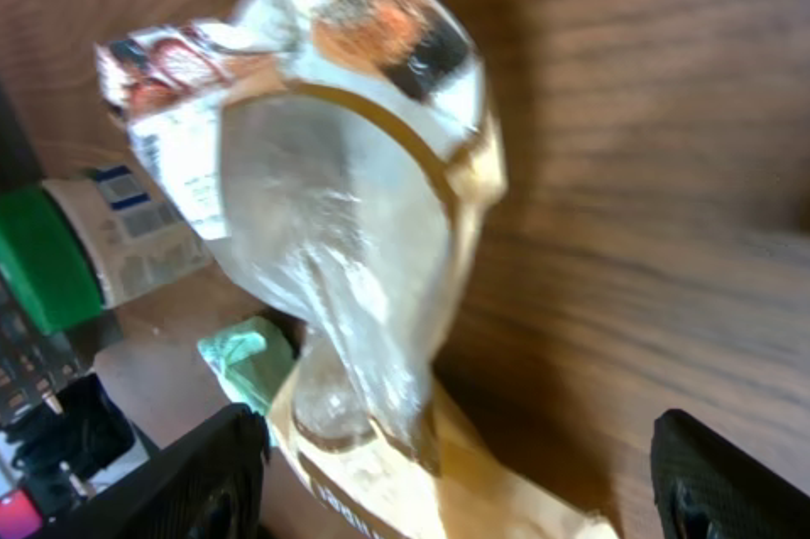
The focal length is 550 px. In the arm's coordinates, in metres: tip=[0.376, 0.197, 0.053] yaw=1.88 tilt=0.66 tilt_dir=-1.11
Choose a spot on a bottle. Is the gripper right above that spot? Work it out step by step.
Bottle: at (90, 239)
Spot straight below the gripper: (622, 276)
Offset right in the picture ≈ -0.217 m
Offset up in the picture ≈ -0.044 m (as if seen from straight overhead; perspective puts the point's pixel above the landing spot)
Picture right, in the arm's axes = (cos(yaw), sin(yaw)) = (cos(1.88), sin(1.88)) = (-0.304, 0.953)
Picture up, in the arm's axes = (-sin(yaw), cos(yaw)) = (-0.953, -0.304)
Move = offset right × picture right + offset up × picture up = -0.217 × (-0.304, 0.953) + (-0.044) × (-0.953, -0.304) = (0.108, -0.193) m
Goal = tip + move = (0.376, 0.197) + (0.108, -0.193) = (0.484, 0.004) m
Length of the move = √(0.108² + (-0.193)²) = 0.221 m
Lined up (within 0.02 m)? 0.221 ≥ 0.02, so no
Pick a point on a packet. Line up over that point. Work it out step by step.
Packet: at (303, 110)
Spot straight below the gripper: (622, 276)
Offset right in the picture ≈ -0.070 m
Offset up in the picture ≈ 0.038 m
Picture right, in the arm's axes = (cos(yaw), sin(yaw)) = (cos(1.88), sin(1.88)) = (-0.304, 0.953)
Picture up, in the arm's axes = (-sin(yaw), cos(yaw)) = (-0.953, -0.304)
Move = offset right × picture right + offset up × picture up = -0.070 × (-0.304, 0.953) + 0.038 × (-0.953, -0.304) = (-0.015, -0.078) m
Goal = tip + move = (0.376, 0.197) + (-0.015, -0.078) = (0.361, 0.119) m
Length of the move = √((-0.015)² + (-0.078)²) = 0.079 m
Lined up before the move (within 0.02 m)? 0.079 ≥ 0.02, so no
